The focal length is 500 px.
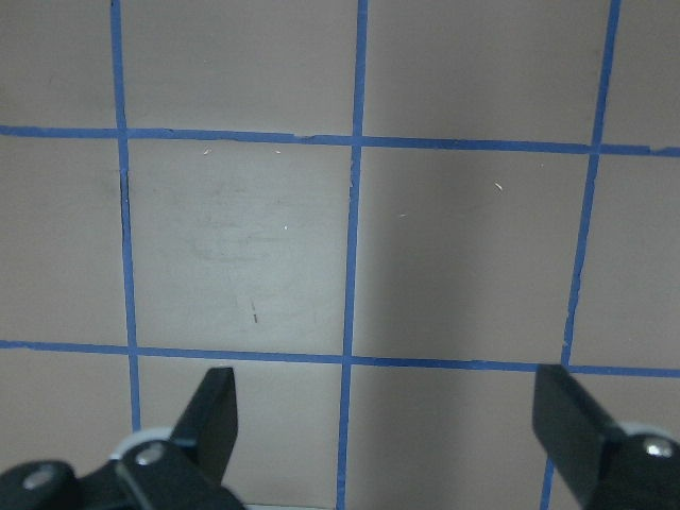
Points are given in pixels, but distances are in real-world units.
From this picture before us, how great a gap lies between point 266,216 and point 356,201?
0.10 m

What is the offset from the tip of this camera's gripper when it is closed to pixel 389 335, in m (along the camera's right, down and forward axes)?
(0.033, 0.051, 0.387)

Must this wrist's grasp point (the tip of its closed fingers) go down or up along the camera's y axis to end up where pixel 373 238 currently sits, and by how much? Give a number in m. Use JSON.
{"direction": "up", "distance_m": 0.054}

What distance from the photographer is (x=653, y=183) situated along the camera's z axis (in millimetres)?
505

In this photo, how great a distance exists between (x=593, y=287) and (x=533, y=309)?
66 mm

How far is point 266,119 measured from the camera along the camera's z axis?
500 mm

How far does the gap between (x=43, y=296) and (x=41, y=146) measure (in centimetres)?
16.4

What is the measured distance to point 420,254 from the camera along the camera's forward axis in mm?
526

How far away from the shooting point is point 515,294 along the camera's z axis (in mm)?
533

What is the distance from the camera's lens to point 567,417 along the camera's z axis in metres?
0.12

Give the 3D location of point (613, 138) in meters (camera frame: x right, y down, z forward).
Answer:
(0.265, -0.115, 0.496)

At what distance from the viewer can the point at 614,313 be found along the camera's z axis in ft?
1.75

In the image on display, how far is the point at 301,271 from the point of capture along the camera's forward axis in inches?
20.99

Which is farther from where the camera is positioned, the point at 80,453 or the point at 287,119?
the point at 80,453

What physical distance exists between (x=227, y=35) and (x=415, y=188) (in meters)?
0.24

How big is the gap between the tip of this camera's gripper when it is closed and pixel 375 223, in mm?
368

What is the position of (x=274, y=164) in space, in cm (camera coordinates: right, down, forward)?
(-7.6, -9.2, 51.0)

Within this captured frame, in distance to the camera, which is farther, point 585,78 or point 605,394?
point 605,394

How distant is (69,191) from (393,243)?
0.34m

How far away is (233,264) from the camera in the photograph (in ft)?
1.75

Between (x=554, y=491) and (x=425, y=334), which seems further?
(x=554, y=491)

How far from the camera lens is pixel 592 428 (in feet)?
0.36

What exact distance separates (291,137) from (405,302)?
210 mm

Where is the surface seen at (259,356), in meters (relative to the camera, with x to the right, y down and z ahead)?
(-0.099, 0.115, 0.555)

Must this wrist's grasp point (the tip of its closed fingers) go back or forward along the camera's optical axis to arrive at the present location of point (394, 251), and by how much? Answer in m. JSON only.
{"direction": "forward", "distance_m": 0.367}
